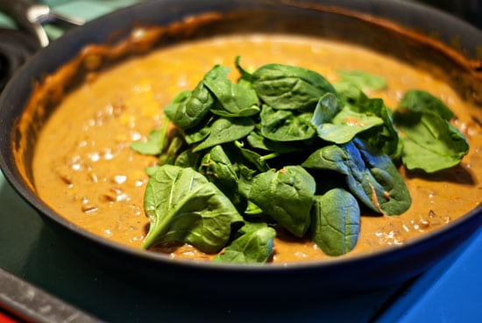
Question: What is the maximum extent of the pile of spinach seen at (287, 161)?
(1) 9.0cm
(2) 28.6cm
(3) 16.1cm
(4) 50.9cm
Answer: 3

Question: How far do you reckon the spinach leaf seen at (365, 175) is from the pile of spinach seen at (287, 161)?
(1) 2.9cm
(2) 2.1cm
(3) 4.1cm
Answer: 3

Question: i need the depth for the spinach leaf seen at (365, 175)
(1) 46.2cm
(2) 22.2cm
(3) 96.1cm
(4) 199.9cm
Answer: 1

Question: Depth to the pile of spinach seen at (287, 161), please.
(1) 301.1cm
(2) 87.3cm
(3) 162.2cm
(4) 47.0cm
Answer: 4

